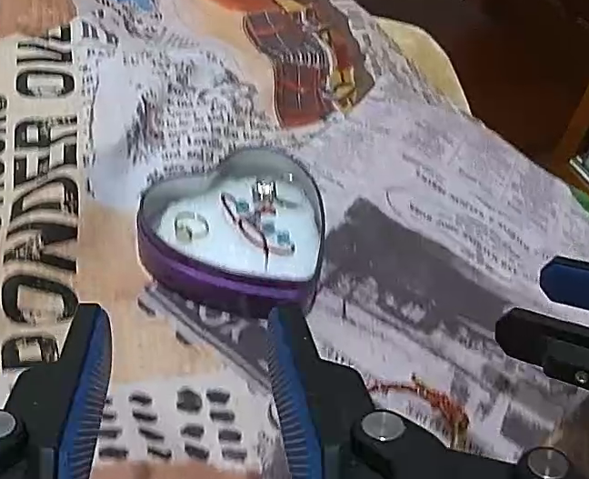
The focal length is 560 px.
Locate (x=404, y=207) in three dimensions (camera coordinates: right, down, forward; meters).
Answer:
(0.070, -0.019, 0.350)

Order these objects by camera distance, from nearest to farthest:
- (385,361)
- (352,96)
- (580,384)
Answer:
(580,384), (385,361), (352,96)

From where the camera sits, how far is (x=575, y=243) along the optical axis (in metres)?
0.361

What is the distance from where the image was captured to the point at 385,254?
0.323m

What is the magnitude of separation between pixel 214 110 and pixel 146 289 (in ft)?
0.491

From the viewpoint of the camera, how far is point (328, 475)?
0.239 ft

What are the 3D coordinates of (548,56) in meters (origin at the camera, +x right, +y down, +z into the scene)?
(0.981, -0.643, 1.872)

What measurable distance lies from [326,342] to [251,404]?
0.052 meters

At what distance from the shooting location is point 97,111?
33.6 centimetres

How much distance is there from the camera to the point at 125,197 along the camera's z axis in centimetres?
31.4

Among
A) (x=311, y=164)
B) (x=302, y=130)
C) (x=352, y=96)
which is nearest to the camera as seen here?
(x=311, y=164)

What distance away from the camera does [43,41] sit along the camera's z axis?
14.24 inches

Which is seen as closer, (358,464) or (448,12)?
(358,464)

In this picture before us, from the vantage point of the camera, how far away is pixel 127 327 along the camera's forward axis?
0.263m

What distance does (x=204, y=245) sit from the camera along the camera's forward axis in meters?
0.282

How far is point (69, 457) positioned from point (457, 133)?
401mm

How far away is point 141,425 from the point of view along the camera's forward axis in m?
0.223

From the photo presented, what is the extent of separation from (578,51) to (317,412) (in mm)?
2073

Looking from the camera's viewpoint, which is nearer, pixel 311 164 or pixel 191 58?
pixel 311 164

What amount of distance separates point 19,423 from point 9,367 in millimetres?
162

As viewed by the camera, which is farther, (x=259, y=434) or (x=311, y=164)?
(x=311, y=164)

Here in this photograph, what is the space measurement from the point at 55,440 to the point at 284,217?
238 millimetres

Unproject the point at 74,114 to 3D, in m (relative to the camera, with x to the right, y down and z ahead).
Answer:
(-0.141, -0.080, 0.335)
